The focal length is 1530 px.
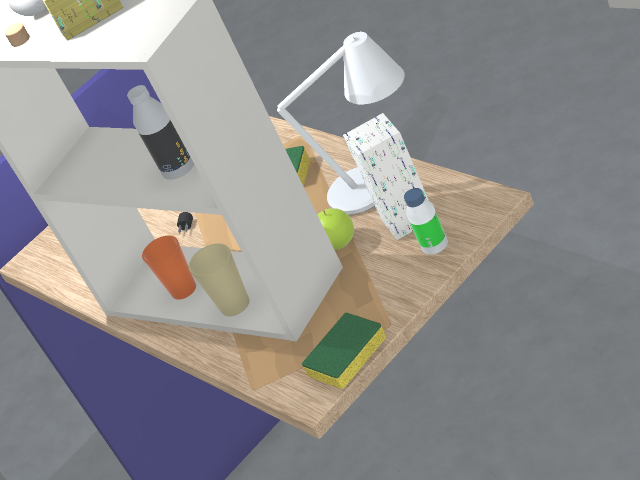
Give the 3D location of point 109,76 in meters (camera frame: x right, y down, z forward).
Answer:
(-0.395, -0.307, 2.867)

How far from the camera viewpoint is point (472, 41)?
13.961ft

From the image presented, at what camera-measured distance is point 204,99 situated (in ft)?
7.006

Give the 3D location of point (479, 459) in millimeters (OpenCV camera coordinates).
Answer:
(327, 450, 3128)

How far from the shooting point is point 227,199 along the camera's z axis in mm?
2195

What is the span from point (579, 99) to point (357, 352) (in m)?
1.821

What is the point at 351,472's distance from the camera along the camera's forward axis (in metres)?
3.230

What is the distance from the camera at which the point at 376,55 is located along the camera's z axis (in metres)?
2.409

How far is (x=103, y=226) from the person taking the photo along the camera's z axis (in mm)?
2548

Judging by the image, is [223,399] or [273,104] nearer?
[223,399]

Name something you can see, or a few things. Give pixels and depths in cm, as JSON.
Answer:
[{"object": "bottle", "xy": [425, 222], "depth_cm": 235.6}, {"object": "cup", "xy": [220, 278], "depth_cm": 238.3}]

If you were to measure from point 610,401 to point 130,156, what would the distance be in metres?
1.237

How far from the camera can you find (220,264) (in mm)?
2444

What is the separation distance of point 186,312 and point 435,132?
164.9cm

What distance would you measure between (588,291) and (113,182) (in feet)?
4.530

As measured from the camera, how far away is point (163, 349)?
97.12 inches

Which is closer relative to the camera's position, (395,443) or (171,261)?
(171,261)
